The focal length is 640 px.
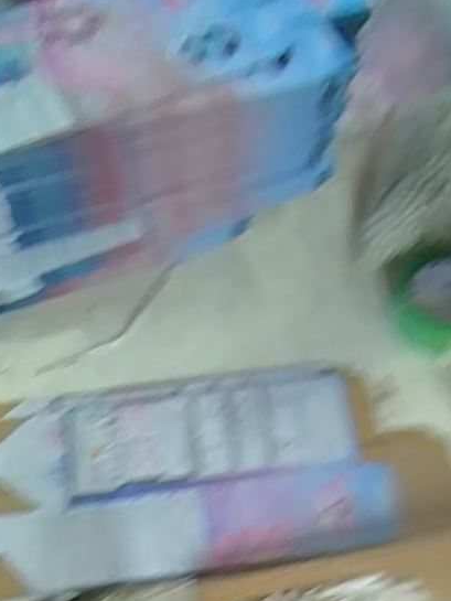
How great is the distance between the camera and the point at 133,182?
635 millimetres

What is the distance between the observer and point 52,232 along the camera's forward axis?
640 millimetres

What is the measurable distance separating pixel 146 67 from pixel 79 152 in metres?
0.11

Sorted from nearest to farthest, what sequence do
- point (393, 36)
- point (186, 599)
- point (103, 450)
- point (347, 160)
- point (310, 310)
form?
point (186, 599) → point (103, 450) → point (310, 310) → point (347, 160) → point (393, 36)

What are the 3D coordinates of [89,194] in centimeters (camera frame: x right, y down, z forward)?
(-12.8, -9.7, 62.4)

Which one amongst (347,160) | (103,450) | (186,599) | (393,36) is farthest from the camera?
(393,36)

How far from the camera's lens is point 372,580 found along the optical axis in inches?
23.02

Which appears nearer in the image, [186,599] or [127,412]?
[186,599]

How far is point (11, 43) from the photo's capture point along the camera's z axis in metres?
0.66

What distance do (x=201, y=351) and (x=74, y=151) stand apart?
269mm

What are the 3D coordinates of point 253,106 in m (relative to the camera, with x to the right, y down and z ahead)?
(0.026, -0.176, 0.614)

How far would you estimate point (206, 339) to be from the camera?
0.75 meters

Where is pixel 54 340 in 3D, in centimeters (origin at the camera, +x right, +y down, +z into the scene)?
(-20.0, 4.9, 75.3)

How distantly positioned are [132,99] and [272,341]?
298 mm

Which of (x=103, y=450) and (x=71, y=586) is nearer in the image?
(x=71, y=586)

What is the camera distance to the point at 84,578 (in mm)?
592

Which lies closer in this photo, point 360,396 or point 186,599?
point 186,599

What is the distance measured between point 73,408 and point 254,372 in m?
0.20

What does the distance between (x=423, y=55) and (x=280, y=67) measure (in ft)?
1.40

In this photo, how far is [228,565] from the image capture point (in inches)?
23.54

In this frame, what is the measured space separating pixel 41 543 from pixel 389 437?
0.38 metres

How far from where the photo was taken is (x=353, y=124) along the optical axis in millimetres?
909

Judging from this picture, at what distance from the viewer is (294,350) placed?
73.2cm
